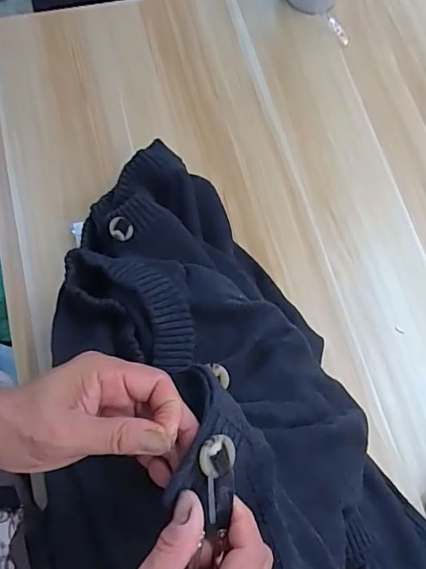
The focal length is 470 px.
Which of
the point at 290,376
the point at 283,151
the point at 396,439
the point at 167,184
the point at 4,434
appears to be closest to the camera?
the point at 4,434

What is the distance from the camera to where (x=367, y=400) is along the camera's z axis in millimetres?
558

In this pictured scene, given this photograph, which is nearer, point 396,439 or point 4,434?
point 4,434

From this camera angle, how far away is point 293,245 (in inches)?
26.00

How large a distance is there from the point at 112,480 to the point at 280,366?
187 mm

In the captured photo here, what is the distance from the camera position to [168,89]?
76.4cm

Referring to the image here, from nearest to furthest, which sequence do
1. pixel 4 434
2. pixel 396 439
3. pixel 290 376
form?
pixel 4 434, pixel 290 376, pixel 396 439

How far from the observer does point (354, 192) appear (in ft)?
2.40

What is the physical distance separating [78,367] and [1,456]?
6.2cm

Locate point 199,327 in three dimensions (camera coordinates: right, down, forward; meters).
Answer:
(-0.011, 0.047, 0.491)

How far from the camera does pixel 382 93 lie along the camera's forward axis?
761 millimetres

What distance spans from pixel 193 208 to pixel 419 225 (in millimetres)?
321

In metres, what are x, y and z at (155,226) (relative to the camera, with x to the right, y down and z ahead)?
(-0.061, -0.061, 0.561)

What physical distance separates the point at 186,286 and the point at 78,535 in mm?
259

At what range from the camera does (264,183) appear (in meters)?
0.71

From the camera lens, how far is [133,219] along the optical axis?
56.3 cm

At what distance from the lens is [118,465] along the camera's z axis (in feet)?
1.35

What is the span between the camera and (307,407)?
0.44 metres

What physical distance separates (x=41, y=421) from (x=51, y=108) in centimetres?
63.5

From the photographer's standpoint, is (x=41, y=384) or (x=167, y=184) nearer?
(x=41, y=384)

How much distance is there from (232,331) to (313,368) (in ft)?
0.30

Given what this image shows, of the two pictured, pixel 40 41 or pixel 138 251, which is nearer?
pixel 138 251

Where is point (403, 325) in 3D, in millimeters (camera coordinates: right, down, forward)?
(252, 56, 587)
